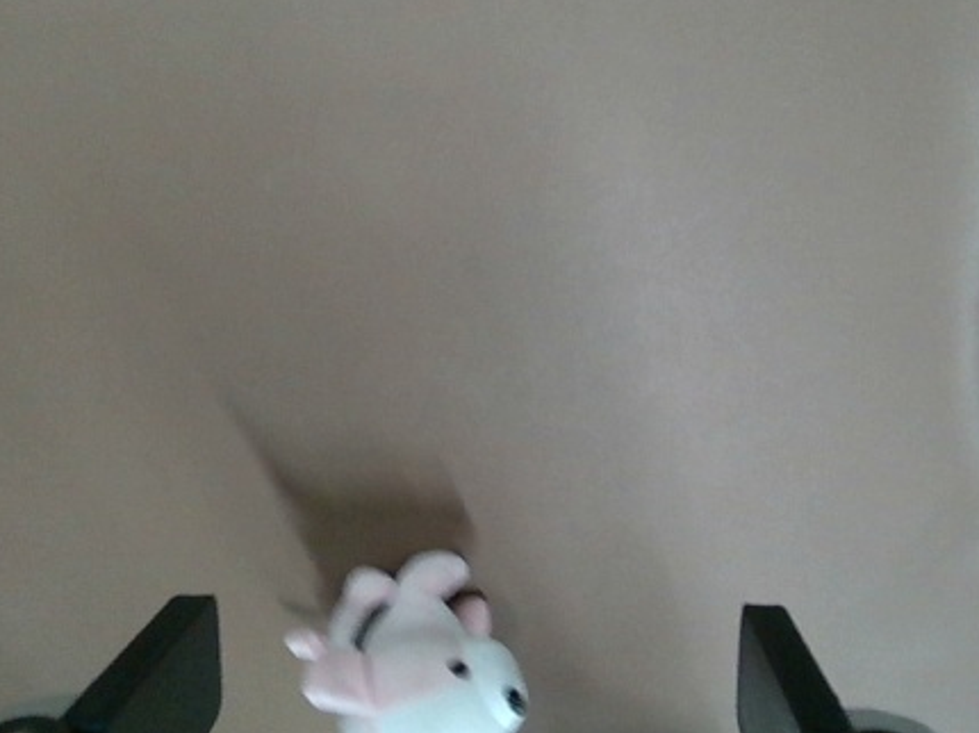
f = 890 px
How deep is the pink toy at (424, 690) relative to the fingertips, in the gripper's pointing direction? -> about 13.1 inches
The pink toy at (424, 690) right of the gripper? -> nope
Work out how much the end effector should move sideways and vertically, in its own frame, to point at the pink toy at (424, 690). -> 2.1 inches to the left / 7.1 inches down
